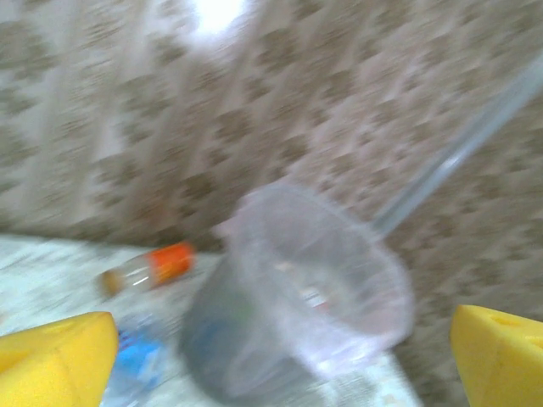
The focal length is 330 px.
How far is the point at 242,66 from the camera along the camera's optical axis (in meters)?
0.470

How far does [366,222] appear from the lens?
0.940 m

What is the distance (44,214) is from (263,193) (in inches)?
13.98

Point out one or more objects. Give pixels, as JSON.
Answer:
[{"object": "bin", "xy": [305, 297]}]

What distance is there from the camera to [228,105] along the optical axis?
507 mm

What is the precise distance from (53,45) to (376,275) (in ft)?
1.694

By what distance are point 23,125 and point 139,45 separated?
18.1 cm

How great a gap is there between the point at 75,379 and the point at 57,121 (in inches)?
17.60

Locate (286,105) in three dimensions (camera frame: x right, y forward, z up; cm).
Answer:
(2.0, 54.8, 16.3)

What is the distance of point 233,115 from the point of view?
1.714 ft

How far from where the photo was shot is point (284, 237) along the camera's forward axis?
0.560 metres

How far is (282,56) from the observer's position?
0.482 m

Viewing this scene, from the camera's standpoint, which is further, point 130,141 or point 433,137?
point 433,137

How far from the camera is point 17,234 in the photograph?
52.1 centimetres

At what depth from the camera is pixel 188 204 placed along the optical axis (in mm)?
622

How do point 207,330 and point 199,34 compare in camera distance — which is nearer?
point 199,34

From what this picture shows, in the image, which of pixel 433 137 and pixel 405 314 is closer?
pixel 405 314

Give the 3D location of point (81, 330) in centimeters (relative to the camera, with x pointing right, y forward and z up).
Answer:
(-4.6, 7.9, -3.0)
